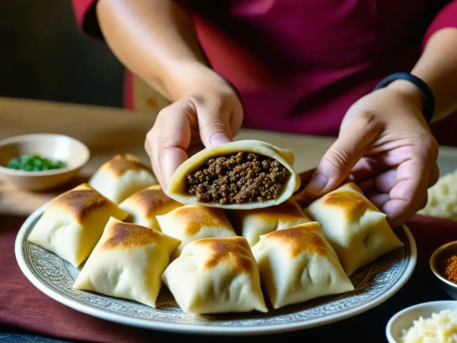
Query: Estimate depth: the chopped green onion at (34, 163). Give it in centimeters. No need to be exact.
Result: Estimated at 91 centimeters.
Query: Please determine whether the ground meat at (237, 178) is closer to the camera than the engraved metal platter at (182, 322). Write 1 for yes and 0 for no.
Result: 0
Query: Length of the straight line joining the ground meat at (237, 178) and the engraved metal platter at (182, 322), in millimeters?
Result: Close to 158 millimeters.
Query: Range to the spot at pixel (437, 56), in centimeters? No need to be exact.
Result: 90 centimeters, roughly.
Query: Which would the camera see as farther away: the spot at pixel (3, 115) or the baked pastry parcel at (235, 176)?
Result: I think the spot at pixel (3, 115).
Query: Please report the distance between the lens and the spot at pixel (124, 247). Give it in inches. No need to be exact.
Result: Around 27 inches.
